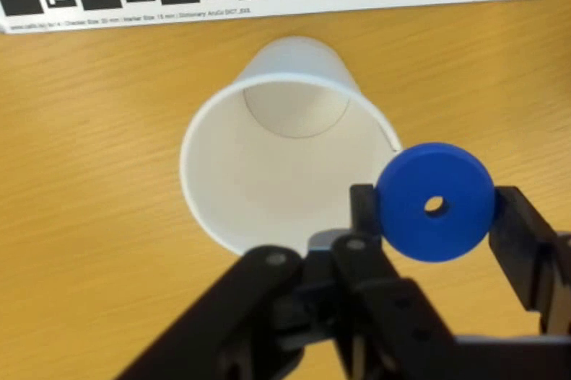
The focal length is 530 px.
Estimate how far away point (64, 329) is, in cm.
38.6
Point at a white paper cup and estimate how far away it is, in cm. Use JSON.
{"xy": [291, 139], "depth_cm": 31.9}
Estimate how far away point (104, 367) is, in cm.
40.5
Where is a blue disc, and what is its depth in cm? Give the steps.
Position in the image: (435, 229)
Endpoints: (431, 143), (442, 261)
Apparent span = sqrt((442 - 431)^2 + (261 - 143)^2) = 119 px
Actual span ≈ 3.8 cm
Distance = focal length * actual span / apparent span = 530 * 3.8 / 119 = 16.9 cm
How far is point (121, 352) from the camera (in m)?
0.40
